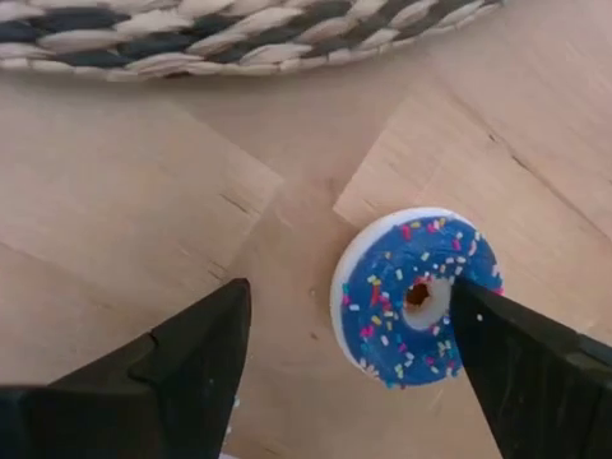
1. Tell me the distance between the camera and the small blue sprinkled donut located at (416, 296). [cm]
about 11.2 cm
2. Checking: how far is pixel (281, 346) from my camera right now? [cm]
about 11.6 cm
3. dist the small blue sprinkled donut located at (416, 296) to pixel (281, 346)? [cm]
about 4.0 cm
